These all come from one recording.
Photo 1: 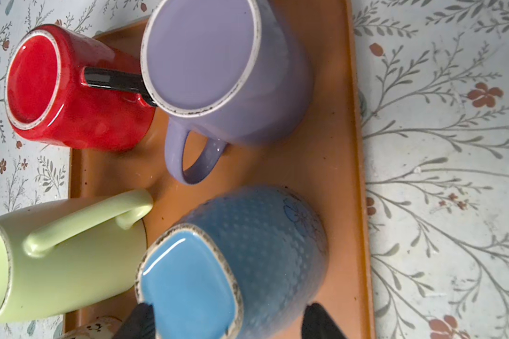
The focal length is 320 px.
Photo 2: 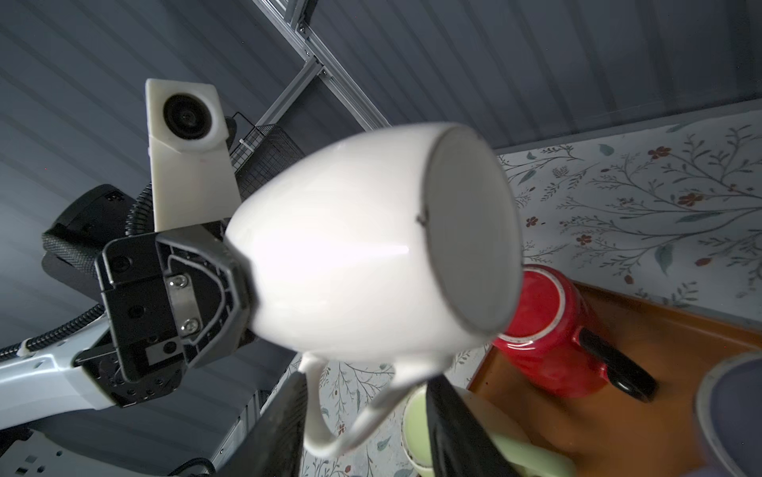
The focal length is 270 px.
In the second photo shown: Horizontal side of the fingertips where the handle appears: right
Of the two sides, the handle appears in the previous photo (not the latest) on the left.
